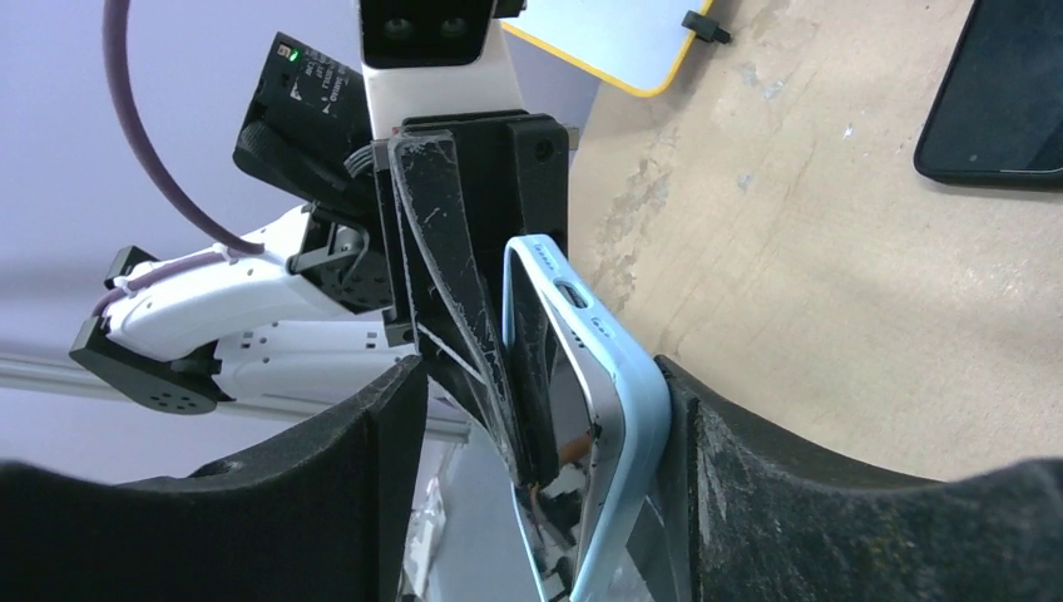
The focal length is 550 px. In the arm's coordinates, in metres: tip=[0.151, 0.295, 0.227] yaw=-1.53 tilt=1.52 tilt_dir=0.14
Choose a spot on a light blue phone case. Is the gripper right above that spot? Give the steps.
Light blue phone case: at (622, 356)
Going straight down, the gripper lands at: (997, 462)
Gap right in the picture ≈ 0.037 m (measured in the arm's xy plane; from this camera angle, the point appears left of the landing spot)
Gap up in the picture ≈ -0.014 m (measured in the arm's xy plane; from this camera angle, the point appears above the landing spot)
Picture right, in the arm's axes = (cos(yaw), sin(yaw)) = (cos(-1.53), sin(-1.53)) = (0.041, -0.999)
Picture up, in the arm's axes = (-sin(yaw), cos(yaw)) = (0.999, 0.041)
Move = gap right * picture right + gap up * picture up = 0.037 * (0.041, -0.999) + (-0.014) * (0.999, 0.041) = (-0.012, -0.038) m
Goal = tip + move = (0.151, 0.295) + (-0.012, -0.038) = (0.139, 0.257) m
Length of the move = sqrt((-0.012)^2 + (-0.038)^2) = 0.040 m
Lined up (within 0.02 m)? 0.040 >= 0.02, so no
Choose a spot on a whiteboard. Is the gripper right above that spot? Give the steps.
Whiteboard: at (626, 40)
Going straight down, the gripper lands at: (997, 462)
Gap right in the picture ≈ -0.097 m
Gap up in the picture ≈ 0.393 m
Picture right, in the arm's axes = (cos(yaw), sin(yaw)) = (cos(-1.53), sin(-1.53)) = (0.041, -0.999)
Picture up, in the arm's axes = (-sin(yaw), cos(yaw)) = (0.999, 0.041)
Move = gap right * picture right + gap up * picture up = -0.097 * (0.041, -0.999) + 0.393 * (0.999, 0.041) = (0.389, 0.113) m
Goal = tip + move = (0.151, 0.295) + (0.389, 0.113) = (0.540, 0.408) m
Length of the move = sqrt(0.389^2 + 0.113^2) = 0.405 m
Lined up (within 0.02 m)? 0.405 >= 0.02, so no
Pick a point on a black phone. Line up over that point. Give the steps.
Black phone: at (990, 141)
Going straight down, the gripper lands at: (997, 462)
Gap right in the picture ≈ 0.061 m
Gap up in the picture ≈ 0.129 m
Picture right, in the arm's axes = (cos(yaw), sin(yaw)) = (cos(-1.53), sin(-1.53)) = (0.041, -0.999)
Picture up, in the arm's axes = (-sin(yaw), cos(yaw)) = (0.999, 0.041)
Move = gap right * picture right + gap up * picture up = 0.061 * (0.041, -0.999) + 0.129 * (0.999, 0.041) = (0.131, -0.056) m
Goal = tip + move = (0.151, 0.295) + (0.131, -0.056) = (0.282, 0.239) m
Length of the move = sqrt(0.131^2 + (-0.056)^2) = 0.142 m
Lined up already (within 0.02 m)? 0.142 >= 0.02, so no
